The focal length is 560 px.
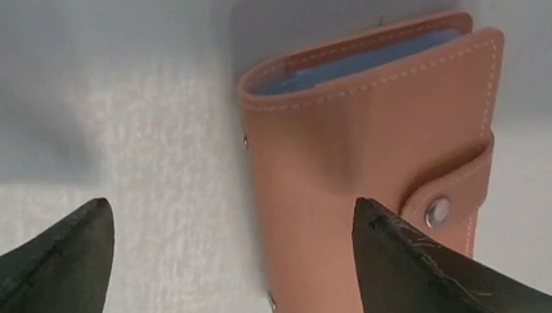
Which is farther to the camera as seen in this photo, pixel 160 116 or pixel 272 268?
pixel 272 268

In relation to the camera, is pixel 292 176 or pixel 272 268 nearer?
pixel 292 176

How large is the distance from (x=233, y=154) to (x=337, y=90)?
4.2 cm

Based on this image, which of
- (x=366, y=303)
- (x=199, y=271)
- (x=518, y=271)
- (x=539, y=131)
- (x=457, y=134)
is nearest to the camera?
(x=366, y=303)

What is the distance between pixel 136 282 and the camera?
7.14 inches

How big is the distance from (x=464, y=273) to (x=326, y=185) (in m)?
0.062

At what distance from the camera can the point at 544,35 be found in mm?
192

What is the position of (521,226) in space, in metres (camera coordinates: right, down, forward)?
(0.109, 0.031, 0.258)

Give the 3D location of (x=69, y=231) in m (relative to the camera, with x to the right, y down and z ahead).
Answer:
(-0.044, 0.016, 0.115)

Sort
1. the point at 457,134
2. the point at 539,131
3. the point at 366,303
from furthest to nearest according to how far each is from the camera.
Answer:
the point at 539,131
the point at 457,134
the point at 366,303

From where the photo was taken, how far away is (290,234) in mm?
165

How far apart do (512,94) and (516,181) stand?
0.048 meters

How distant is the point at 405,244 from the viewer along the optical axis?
110mm

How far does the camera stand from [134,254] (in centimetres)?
17.4

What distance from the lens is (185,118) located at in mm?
153

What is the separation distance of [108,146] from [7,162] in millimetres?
26

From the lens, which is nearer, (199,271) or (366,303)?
(366,303)

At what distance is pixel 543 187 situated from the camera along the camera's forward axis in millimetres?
246

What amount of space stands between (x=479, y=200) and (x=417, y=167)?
1.37 inches

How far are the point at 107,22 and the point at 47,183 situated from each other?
0.048 meters

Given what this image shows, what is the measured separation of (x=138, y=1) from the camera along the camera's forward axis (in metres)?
0.129

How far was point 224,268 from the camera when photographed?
0.638ft

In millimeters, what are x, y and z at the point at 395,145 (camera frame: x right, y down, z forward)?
(32, -3, 156)
